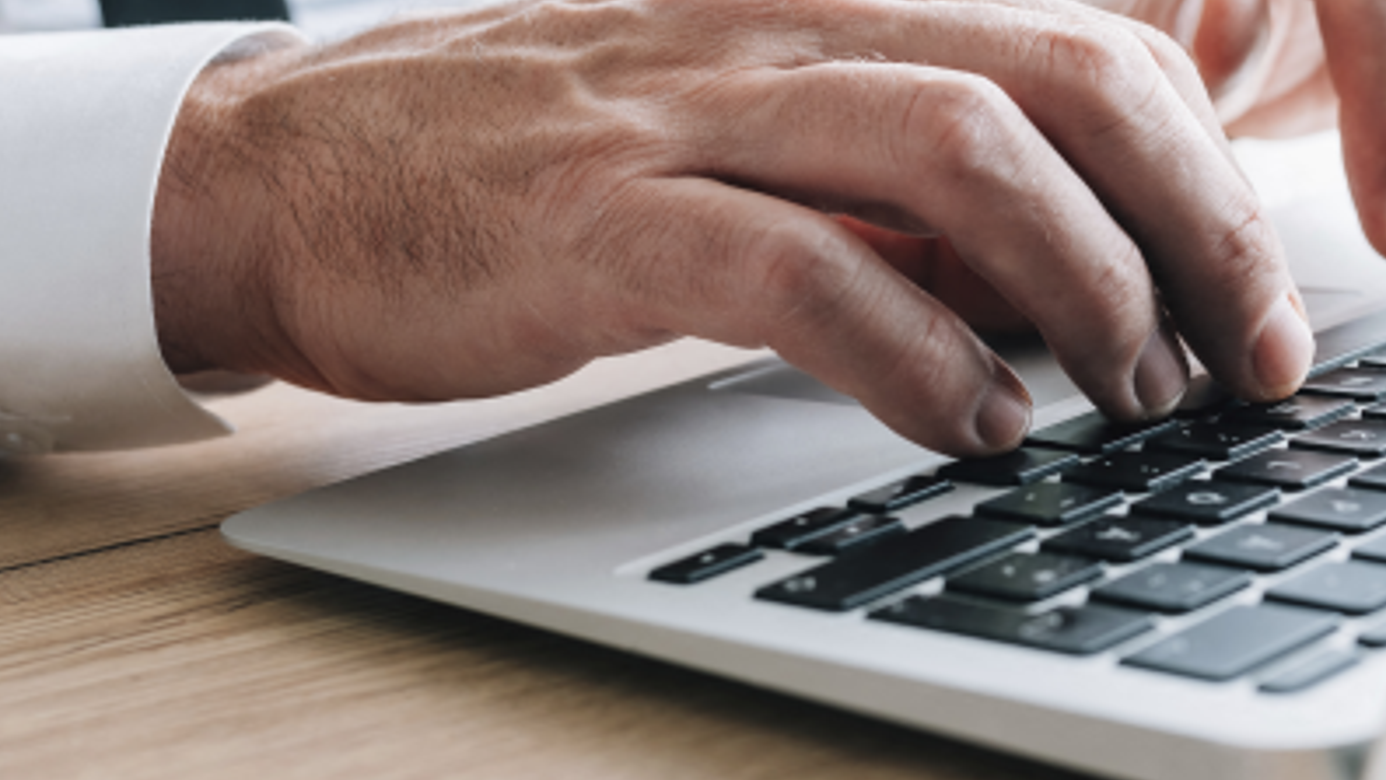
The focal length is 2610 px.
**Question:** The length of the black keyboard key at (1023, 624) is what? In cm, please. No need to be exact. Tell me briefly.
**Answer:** Around 4 cm long.

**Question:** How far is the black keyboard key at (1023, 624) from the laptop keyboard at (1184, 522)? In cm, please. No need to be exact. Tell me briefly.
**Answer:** Just about 4 cm.

